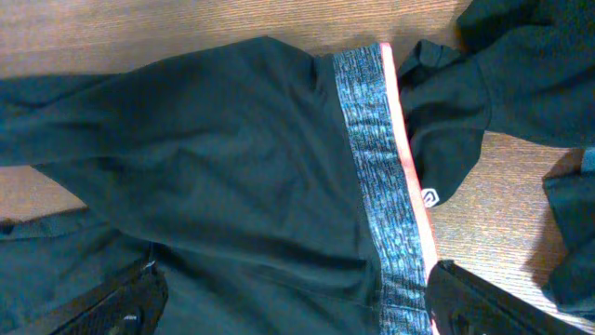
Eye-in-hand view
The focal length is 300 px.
Operator: How far to the side of the end effector does the speckled grey waistband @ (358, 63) lie, in inches? A rough figure will do. Tell me briefly.
Robot: Approximately 2 in right.
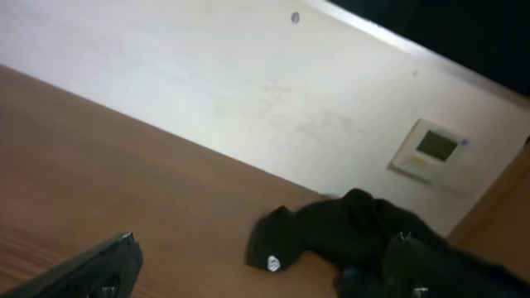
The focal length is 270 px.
Operator: How far to the side of the end effector does the dark garment @ (352, 228) lie, in inches? A rough figure will do. Tell me briefly.
Robot: Approximately 6 in right.
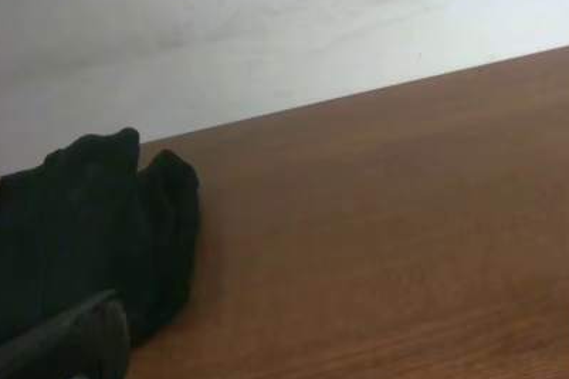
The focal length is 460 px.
Operator: How far to the side of the end effector does the dark garment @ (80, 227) lie, in inches? A rough figure will do. Tell me briefly.
Robot: Approximately 7 in left.
